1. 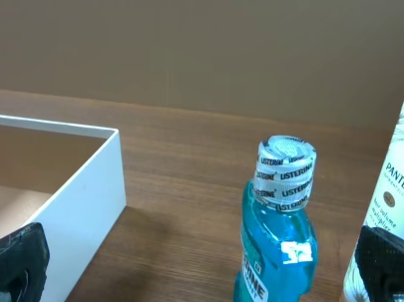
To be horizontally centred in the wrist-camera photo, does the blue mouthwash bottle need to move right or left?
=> Left
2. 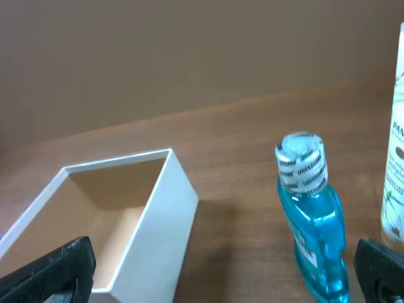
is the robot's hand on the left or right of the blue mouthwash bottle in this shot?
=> Left
